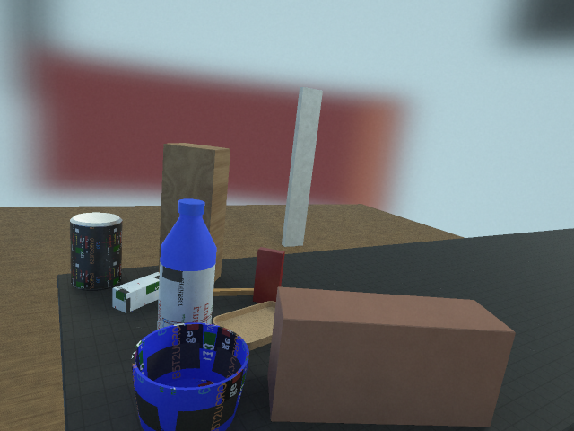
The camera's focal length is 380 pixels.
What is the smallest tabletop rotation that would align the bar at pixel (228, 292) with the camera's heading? 72°
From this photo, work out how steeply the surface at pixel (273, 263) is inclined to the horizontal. 90°
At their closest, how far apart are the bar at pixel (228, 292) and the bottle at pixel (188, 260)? 0.104 m
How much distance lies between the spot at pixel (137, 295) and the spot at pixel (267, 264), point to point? 0.196 m
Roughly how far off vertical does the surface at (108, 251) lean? 0°
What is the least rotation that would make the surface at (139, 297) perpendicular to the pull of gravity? 90°
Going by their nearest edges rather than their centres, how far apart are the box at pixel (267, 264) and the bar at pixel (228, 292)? 0.012 m
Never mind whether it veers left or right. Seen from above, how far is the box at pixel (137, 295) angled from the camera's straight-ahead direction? 27°
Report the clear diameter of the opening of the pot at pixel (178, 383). 0.102 m
